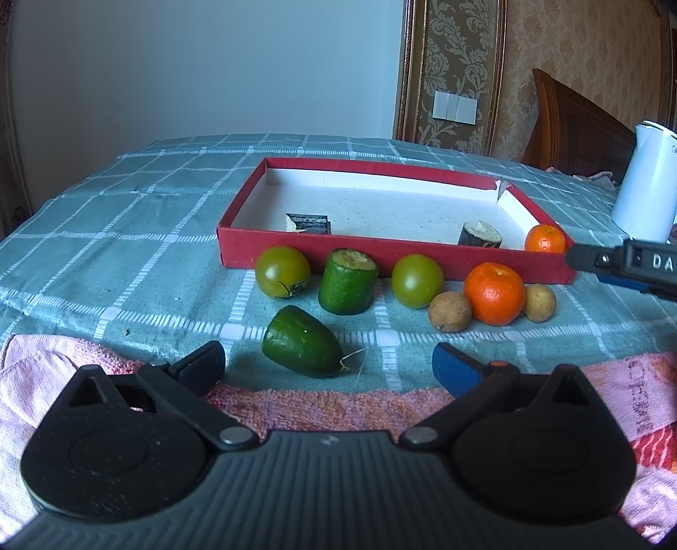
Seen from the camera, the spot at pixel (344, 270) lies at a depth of 18.1 cm.
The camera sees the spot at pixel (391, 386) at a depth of 14.7 cm.
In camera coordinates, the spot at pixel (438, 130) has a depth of 86.6 cm.
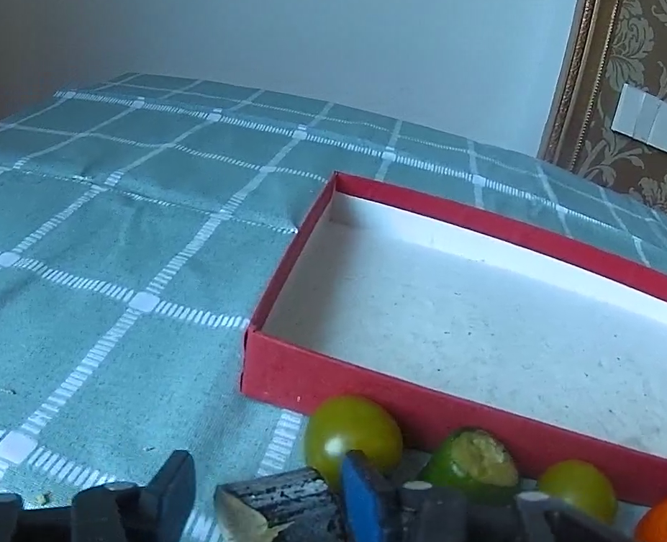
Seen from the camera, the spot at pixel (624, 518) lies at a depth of 18.4 cm.
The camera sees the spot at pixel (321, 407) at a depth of 17.6 cm.
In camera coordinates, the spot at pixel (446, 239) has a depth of 34.6 cm.
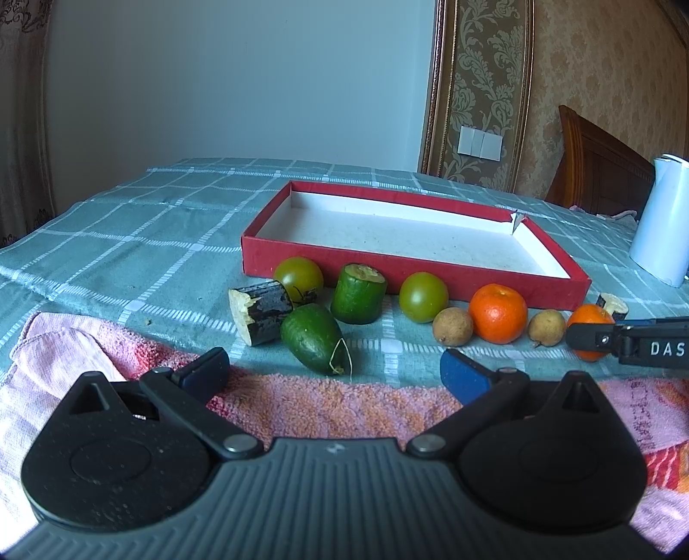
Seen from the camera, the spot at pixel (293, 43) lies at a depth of 71.8 cm.
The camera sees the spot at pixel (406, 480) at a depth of 4.9 cm.
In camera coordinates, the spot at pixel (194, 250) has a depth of 27.8 cm.
